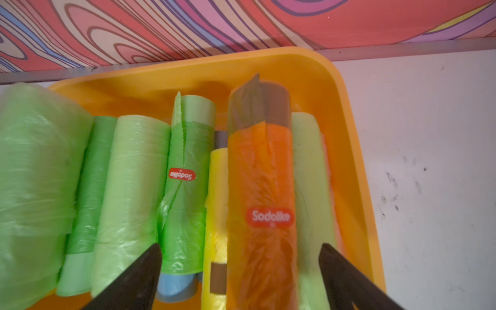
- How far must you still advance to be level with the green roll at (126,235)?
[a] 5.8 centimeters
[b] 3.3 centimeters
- b
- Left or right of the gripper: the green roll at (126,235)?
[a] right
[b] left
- b
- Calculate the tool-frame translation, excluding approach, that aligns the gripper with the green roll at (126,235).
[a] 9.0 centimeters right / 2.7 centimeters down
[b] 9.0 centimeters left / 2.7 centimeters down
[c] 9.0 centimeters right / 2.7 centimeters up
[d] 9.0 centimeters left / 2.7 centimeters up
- b
